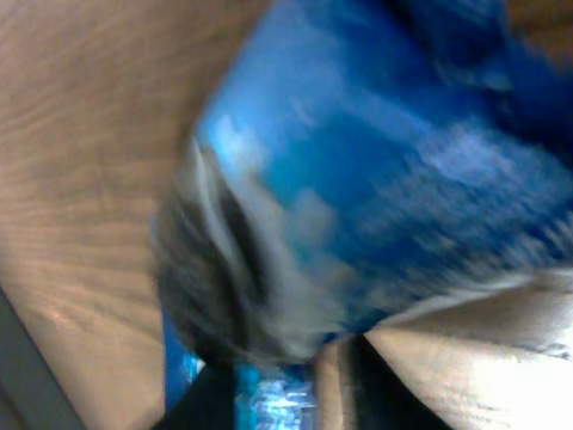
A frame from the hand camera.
I need to know which of point (29, 171) and point (421, 192) is farther from the camera.
point (29, 171)

Of point (359, 241) and point (18, 188), which one is farther from the camera?
point (18, 188)

Guess how far point (337, 61) is from the lens. Give it in inches.
2.6 inches

